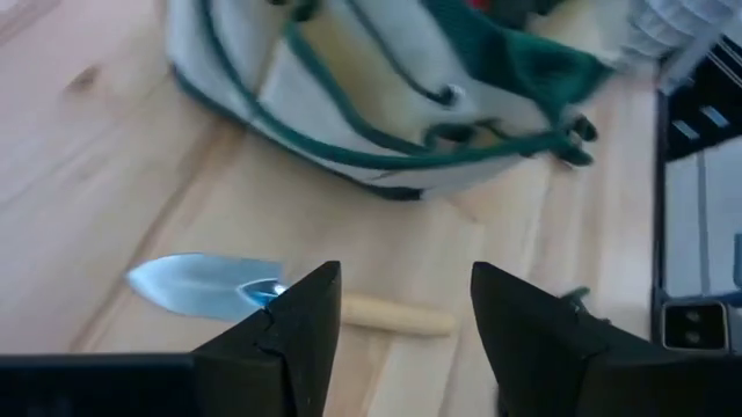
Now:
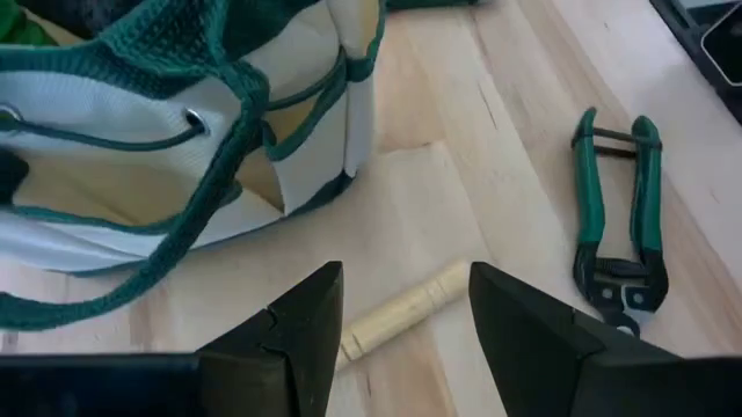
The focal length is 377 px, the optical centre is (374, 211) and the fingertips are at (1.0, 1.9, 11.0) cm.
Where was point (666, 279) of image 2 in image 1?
out of view
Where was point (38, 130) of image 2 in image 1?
[355, 9]
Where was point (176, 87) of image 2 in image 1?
[487, 78]
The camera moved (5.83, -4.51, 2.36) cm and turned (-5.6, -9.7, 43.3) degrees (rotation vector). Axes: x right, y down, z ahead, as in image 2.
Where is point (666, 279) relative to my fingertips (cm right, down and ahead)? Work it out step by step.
In image 1: out of view, so can't triangulate
Depth ≈ 20.0 cm
Right of the camera ≈ 15.7 cm
Down from the camera ≈ 3.7 cm
Offset = (right, down, depth) − fingertips = (15.7, 3.7, 20.0) − (1.0, 1.9, 11.0) = (14.7, 1.8, 9.0) cm
Is that point where the fingertips would close? no
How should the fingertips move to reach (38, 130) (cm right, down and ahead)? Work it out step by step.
In image 1: (355, 9)
Lens distortion: small
Without the rotation = (355, 9) rotated by (5.6, 9.7, -43.3) degrees = (263, 17)
Parallax in x = 263 − 38 = 225 px
Pixels from centre = 263 − 374 = -111 px
Depth = (focal length × move right − pixels from centre × move ahead) / parallax = (377 × 5.83 − (-111) × 2.36) / 225 = (2197.91 − (-261.96)) / 225 = 2459.87 / 225 = 10.9 cm
Right of the camera = (x − centre x) × depth / focal length = (38 − 374) × 10.9 / 377 = -9.7 cm
Down from the camera = (y − centre y) × depth / focal length = (130 − 211) × 10.9 / 377 = -2.3 cm
Offset = (right, down, depth) − fingertips = (-9.7, -2.3, 10.9) − (1.0, 1.9, 11.0) = (-10.7, -4.2, -0.1) cm
Is that point where the fingertips would close? no
